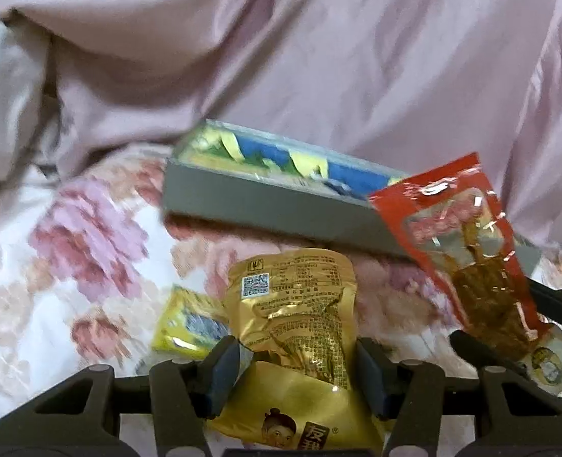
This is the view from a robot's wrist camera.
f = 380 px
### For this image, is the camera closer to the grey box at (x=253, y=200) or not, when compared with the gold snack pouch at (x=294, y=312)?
No

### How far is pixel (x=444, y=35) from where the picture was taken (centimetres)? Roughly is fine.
49

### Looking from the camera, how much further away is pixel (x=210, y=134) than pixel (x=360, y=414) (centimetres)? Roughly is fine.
36

